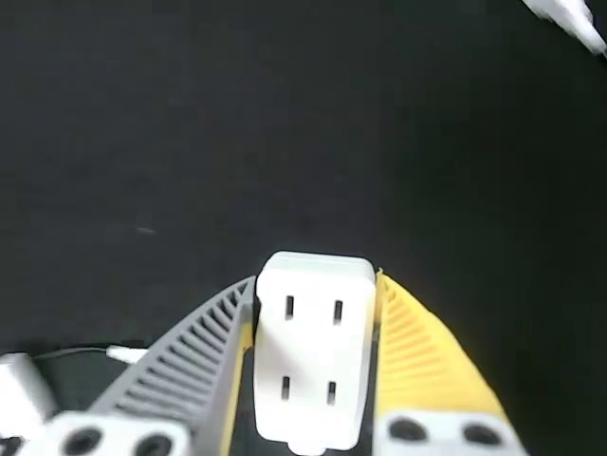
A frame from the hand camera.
Are the camera and the white outlet block at pixel (312, 371) separated by more than 9 centimeters?
Answer:
yes
What's the camera's distance to the point at (216, 350)?
Answer:
10.0 centimeters
Range to the point at (126, 217)?
Answer:
29.8 centimeters
Compute the depth of the point at (173, 258) in camera coordinates.
Answer:
29.6 centimeters
